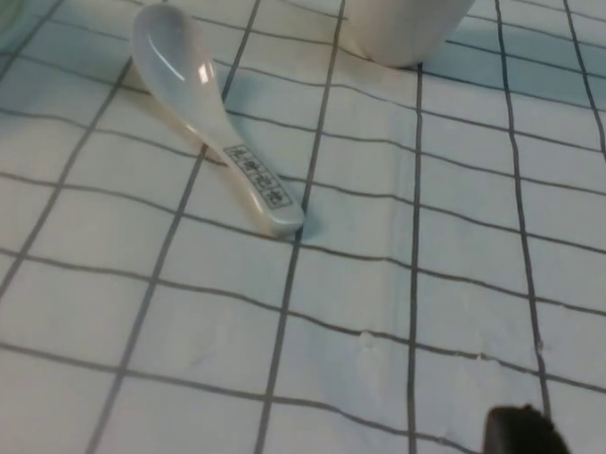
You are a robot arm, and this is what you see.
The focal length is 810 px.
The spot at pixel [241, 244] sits 12 inches from the camera.
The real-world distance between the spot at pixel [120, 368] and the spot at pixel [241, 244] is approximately 3 inches.
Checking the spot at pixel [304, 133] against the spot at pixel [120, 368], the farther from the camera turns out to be the spot at pixel [304, 133].
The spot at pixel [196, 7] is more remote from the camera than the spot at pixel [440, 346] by 6 inches.
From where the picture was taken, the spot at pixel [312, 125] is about 15 inches away.
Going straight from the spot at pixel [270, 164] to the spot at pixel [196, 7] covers 5 inches.
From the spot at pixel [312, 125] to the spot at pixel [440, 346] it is 5 inches.
